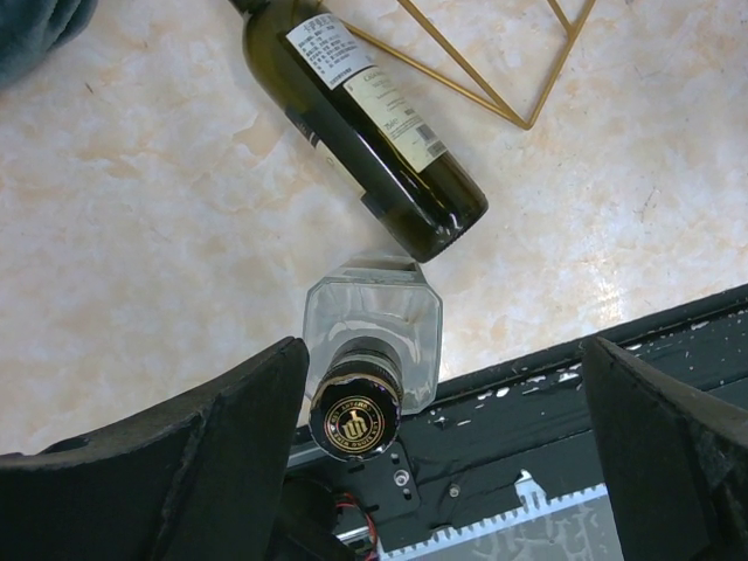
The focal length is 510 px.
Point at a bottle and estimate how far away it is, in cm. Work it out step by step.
Location: (337, 96)
Endpoints: (313, 145), (390, 80)
Apparent size = √((390 - 313)² + (145 - 80)²) = 101 px
Real size ≈ 7.1 cm
Depth = focal length · real size / apparent size = 510 · 7.1 / 101 = 35.9 cm
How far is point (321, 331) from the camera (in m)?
0.24
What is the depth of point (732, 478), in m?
0.07
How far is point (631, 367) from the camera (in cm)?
11.4
